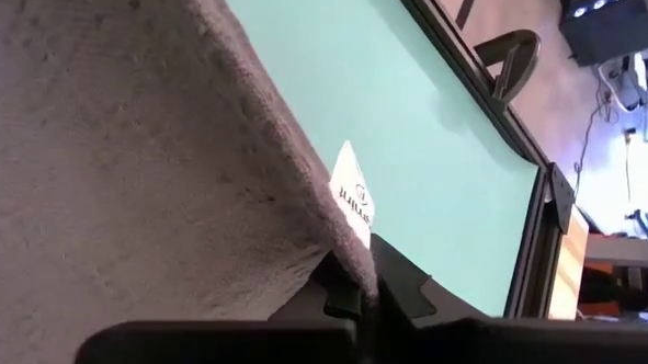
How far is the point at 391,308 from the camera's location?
7.0 centimetres

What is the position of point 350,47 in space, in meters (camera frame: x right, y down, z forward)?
(0.021, -0.105, 0.281)

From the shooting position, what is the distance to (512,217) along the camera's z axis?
0.408m

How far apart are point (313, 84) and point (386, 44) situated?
0.319ft

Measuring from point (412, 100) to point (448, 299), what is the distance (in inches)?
10.98

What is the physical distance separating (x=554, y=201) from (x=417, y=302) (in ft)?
1.444

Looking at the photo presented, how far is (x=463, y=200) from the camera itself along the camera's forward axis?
1.152 ft

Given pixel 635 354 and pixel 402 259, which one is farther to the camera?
pixel 402 259

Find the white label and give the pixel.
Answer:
(352, 192)

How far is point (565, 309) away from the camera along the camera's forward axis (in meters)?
0.438

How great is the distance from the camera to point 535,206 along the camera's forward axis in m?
0.416

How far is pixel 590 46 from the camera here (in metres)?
2.860

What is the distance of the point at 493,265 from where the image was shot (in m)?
0.372

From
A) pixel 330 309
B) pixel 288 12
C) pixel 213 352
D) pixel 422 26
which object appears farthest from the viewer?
pixel 422 26

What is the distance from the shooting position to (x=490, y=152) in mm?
396

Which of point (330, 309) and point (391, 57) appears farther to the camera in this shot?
point (391, 57)

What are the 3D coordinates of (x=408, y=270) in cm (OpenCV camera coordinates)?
(1.9, 2.0, 7.8)

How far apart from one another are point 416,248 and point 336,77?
0.154 meters
